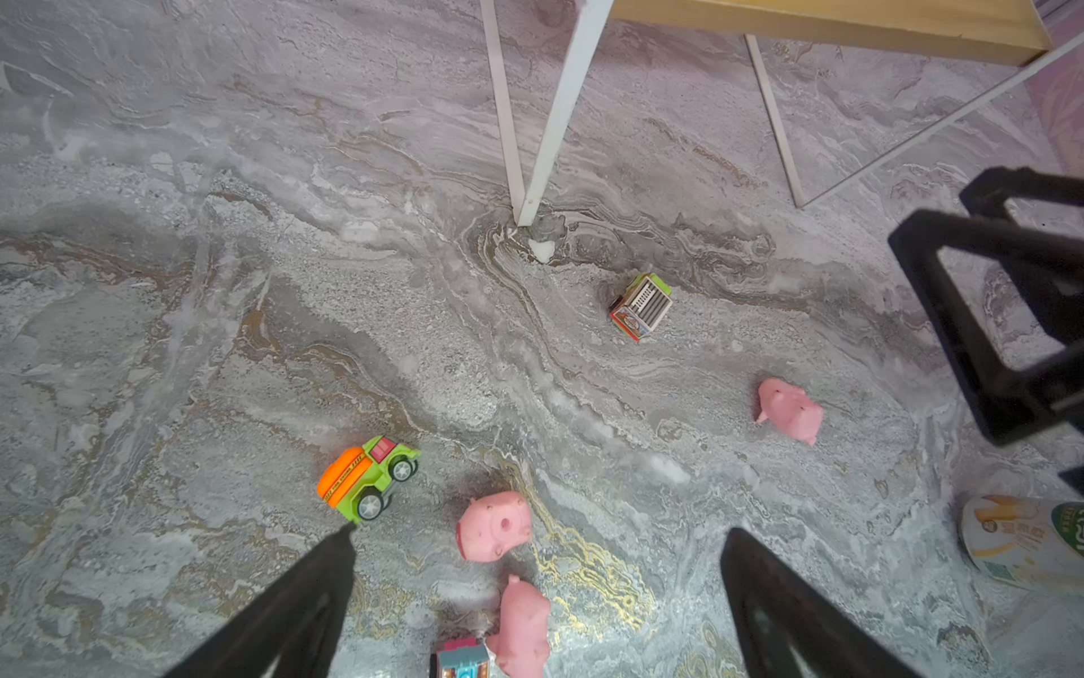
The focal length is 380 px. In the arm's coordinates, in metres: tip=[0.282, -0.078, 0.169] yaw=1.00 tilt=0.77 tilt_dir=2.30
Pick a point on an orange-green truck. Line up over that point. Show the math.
Orange-green truck: at (367, 479)
Spot straight below the gripper: (475, 485)
Offset right in the picture ~ -0.061 m
Offset up in the picture ~ 0.007 m
Picture right, in the arm's axes = (cos(yaw), sin(yaw)) = (cos(1.00), sin(1.00)) = (0.540, 0.841)
Picture up, in the arm's axes = (-sin(yaw), cos(yaw)) = (-0.841, 0.540)
Move = offset right * picture right + offset up * picture up = -0.061 * (0.540, 0.841) + 0.007 * (-0.841, 0.540) = (-0.039, -0.048) m
Goal = tip + move = (0.282, -0.078) + (-0.039, -0.048) = (0.243, -0.126) m
Distance to move = sqrt((-0.039)**2 + (-0.048)**2) = 0.062 m
Already lined up (within 0.02 m)? 0.062 >= 0.02, so no
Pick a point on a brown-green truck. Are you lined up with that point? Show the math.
Brown-green truck: at (640, 307)
Spot straight below the gripper: (475, 485)
Offset right in the picture ~ 0.104 m
Offset up in the picture ~ 0.107 m
Picture right, in the arm's axes = (cos(yaw), sin(yaw)) = (cos(1.00), sin(1.00)) = (0.540, 0.841)
Picture up, in the arm's axes = (-sin(yaw), cos(yaw)) = (-0.841, 0.540)
Move = offset right * picture right + offset up * picture up = 0.104 * (0.540, 0.841) + 0.107 * (-0.841, 0.540) = (-0.034, 0.145) m
Goal = tip + move = (0.282, -0.078) + (-0.034, 0.145) = (0.248, 0.067) m
Distance to move = sqrt((-0.034)**2 + 0.145**2) = 0.149 m
Lined up (within 0.02 m)? 0.149 >= 0.02, so no
